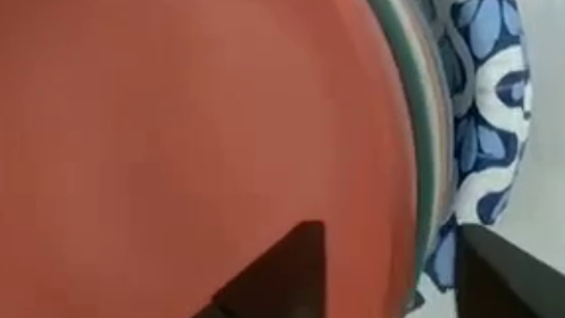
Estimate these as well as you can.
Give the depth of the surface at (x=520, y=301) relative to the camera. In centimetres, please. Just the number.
7.3
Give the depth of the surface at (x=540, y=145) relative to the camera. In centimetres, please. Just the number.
24.4
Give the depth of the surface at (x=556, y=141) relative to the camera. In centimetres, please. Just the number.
24.1
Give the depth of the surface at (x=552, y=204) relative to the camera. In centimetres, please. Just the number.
24.7
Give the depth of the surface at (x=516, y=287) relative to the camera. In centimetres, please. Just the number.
7.7
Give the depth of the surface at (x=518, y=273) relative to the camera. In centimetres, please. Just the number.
8.1
